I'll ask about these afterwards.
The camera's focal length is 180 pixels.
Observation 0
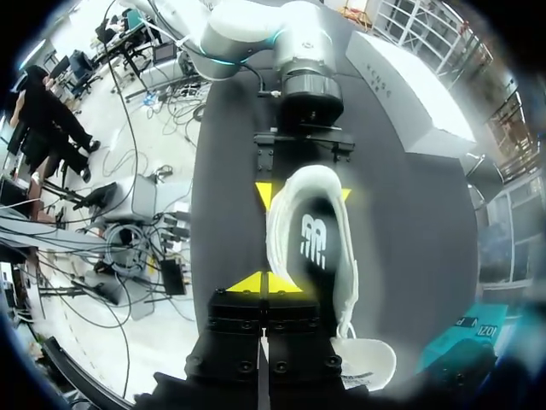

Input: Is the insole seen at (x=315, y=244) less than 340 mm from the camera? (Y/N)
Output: Y
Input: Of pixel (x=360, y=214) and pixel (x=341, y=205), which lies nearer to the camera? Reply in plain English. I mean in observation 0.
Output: Going with pixel (x=341, y=205).
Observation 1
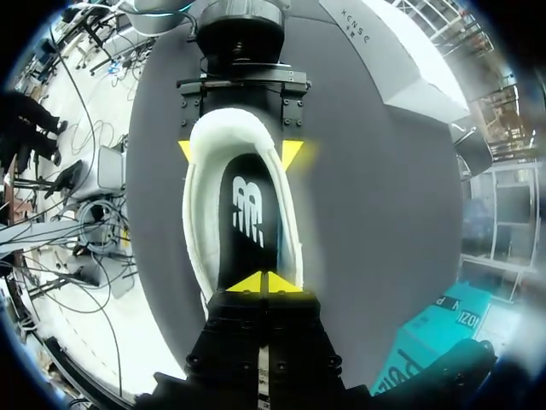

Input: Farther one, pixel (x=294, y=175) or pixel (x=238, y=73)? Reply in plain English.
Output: Pixel (x=294, y=175) is the more distant one.
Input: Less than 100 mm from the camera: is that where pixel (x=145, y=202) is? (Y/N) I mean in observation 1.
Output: N
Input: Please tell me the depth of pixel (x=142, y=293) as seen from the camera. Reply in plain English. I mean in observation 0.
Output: Close to 673 mm.
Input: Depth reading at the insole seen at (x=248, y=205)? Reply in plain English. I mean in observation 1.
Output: Around 151 mm.
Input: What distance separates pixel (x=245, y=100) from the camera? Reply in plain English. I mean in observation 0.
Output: Maybe 306 mm.
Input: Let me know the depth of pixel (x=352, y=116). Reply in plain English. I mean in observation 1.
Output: 216 mm, roughly.
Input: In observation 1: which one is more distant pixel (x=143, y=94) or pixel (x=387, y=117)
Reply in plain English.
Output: Pixel (x=387, y=117) is more distant.
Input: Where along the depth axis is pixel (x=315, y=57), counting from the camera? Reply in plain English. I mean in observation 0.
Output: 169 mm, roughly.
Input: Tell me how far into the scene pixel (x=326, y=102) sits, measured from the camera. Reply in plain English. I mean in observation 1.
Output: About 212 mm from the camera.
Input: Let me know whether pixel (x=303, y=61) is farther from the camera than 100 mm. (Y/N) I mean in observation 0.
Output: Y
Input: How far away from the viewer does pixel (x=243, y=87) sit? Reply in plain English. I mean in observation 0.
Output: Depth: 317 mm.
